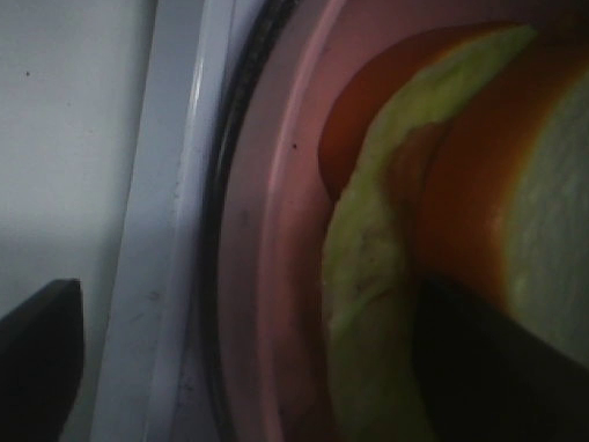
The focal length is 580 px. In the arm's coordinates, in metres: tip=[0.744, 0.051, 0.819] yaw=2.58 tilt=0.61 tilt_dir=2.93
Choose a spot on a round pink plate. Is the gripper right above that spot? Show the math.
Round pink plate: pixel (273, 263)
Spot straight below the gripper: (251, 319)
Offset right in the picture ≈ -0.002 m
Offset up in the picture ≈ 0.016 m
Picture right, in the arm's axes = (cos(yaw), sin(yaw)) = (cos(2.58), sin(2.58)) = (-0.846, 0.533)
Picture up, in the arm's axes = (-sin(yaw), cos(yaw)) = (-0.533, -0.846)
Move = offset right × picture right + offset up × picture up = -0.002 × (-0.846, 0.533) + 0.016 × (-0.533, -0.846) = (-0.007, -0.015) m
Goal = tip + move = (0.744, 0.051) + (-0.007, -0.015) = (0.737, 0.036) m
Length of the move = √((-0.007)² + (-0.015)²) = 0.017 m
Lined up (within 0.02 m)? 0.017 < 0.02, so yes
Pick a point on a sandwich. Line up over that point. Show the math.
Sandwich: pixel (458, 193)
Spot straight below the gripper: (251, 319)
Offset right in the picture ≈ 0.048 m
Offset up in the picture ≈ 0.024 m
Picture right, in the arm's axes = (cos(yaw), sin(yaw)) = (cos(2.58), sin(2.58)) = (-0.846, 0.533)
Picture up, in the arm's axes = (-sin(yaw), cos(yaw)) = (-0.533, -0.846)
Move = offset right × picture right + offset up × picture up = 0.048 × (-0.846, 0.533) + 0.024 × (-0.533, -0.846) = (-0.053, 0.005) m
Goal = tip + move = (0.744, 0.051) + (-0.053, 0.005) = (0.691, 0.056) m
Length of the move = √((-0.053)² + 0.005²) = 0.053 m
Already lined up (within 0.02 m)? 0.053 ≥ 0.02, so no
